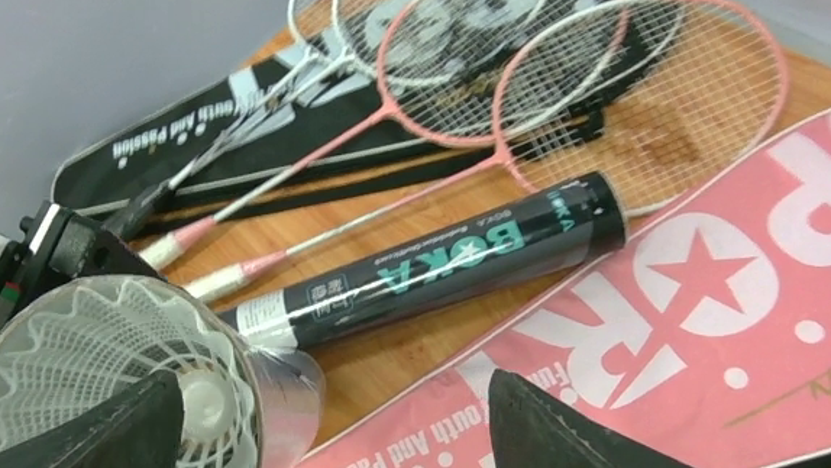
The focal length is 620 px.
lateral correction for the pink cover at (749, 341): 0.313 meters right
the pink cover distance along gripper axis: 0.193 meters
